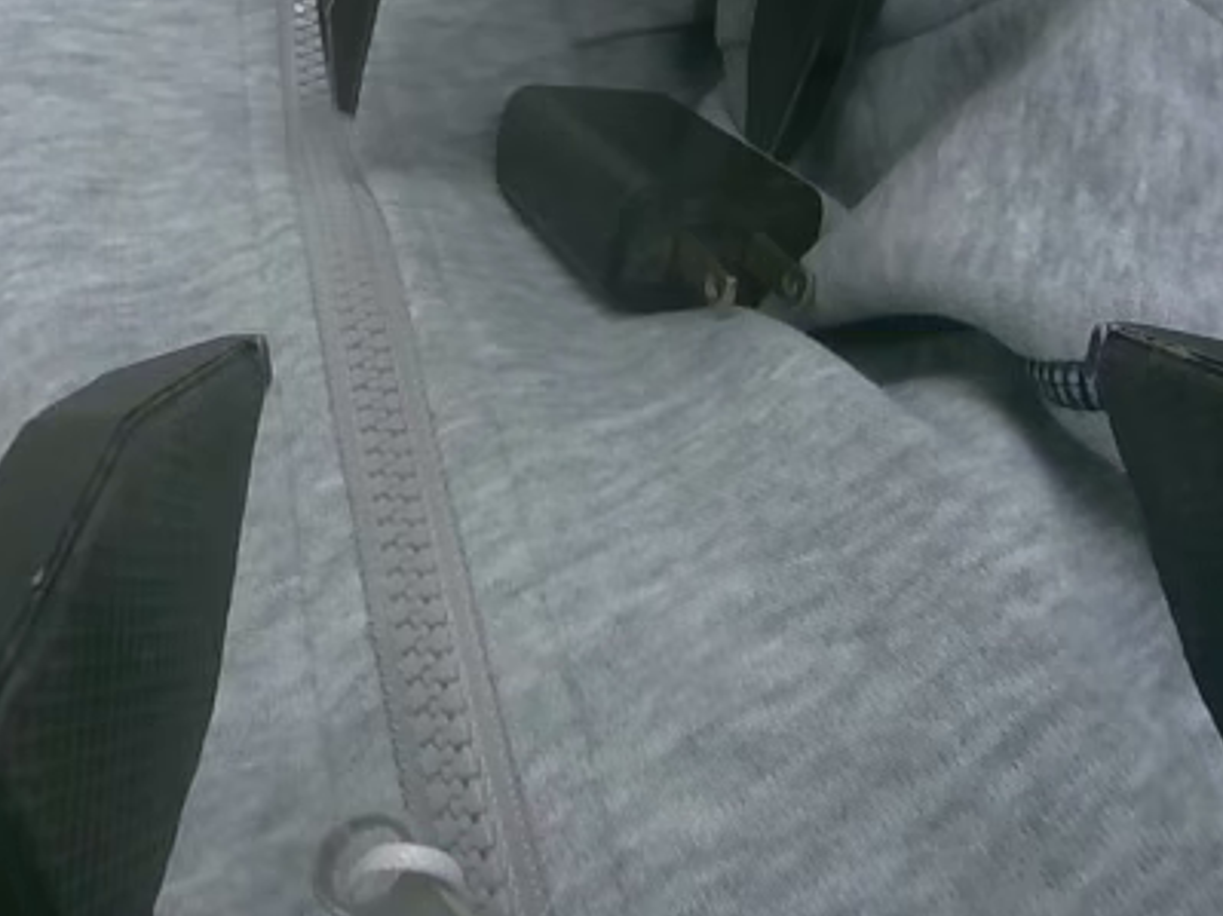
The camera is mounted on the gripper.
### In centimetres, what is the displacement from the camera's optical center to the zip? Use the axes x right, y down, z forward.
[-1.1, 4.4, 13.0]

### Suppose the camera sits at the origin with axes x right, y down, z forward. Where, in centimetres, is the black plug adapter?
[1.6, -1.1, 17.0]

